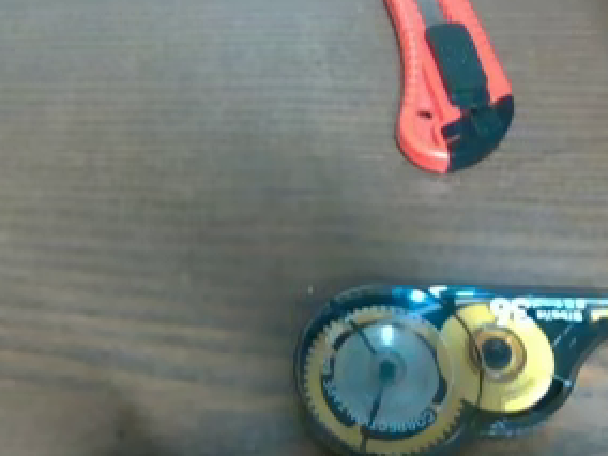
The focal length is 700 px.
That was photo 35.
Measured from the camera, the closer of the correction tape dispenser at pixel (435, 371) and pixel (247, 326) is the correction tape dispenser at pixel (435, 371).
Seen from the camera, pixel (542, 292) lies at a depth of 214 mm.
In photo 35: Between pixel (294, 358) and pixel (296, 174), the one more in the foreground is pixel (294, 358).
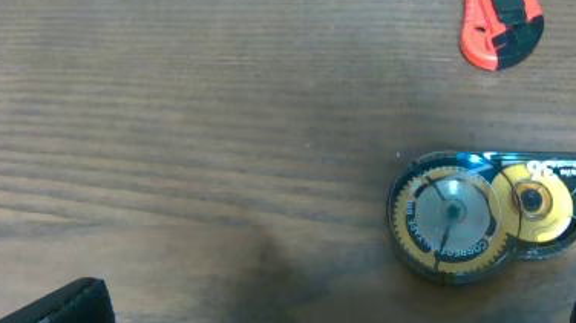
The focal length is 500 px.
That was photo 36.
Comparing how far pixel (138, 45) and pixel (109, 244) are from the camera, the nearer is pixel (109, 244).
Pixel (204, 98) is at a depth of 255 mm.
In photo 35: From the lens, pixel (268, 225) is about 235 mm away.
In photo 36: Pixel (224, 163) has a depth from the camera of 233 mm.
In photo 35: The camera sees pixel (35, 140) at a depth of 262 mm.
